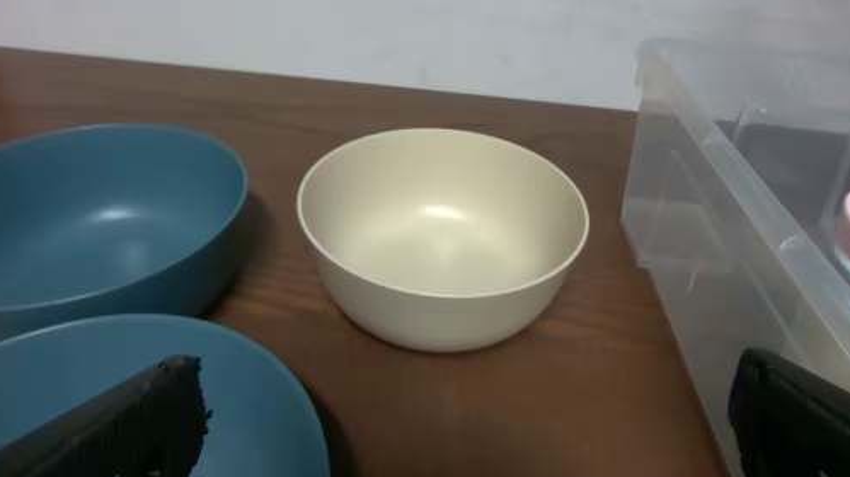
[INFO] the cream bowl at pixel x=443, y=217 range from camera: 15.7 inches.
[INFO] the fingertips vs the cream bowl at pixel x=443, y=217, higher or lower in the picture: Lower.
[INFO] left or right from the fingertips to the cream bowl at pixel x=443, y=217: Left.
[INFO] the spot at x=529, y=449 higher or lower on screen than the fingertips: Lower.
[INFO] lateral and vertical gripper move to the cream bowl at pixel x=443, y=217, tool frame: 0.4 inches to the left and 4.9 inches down.
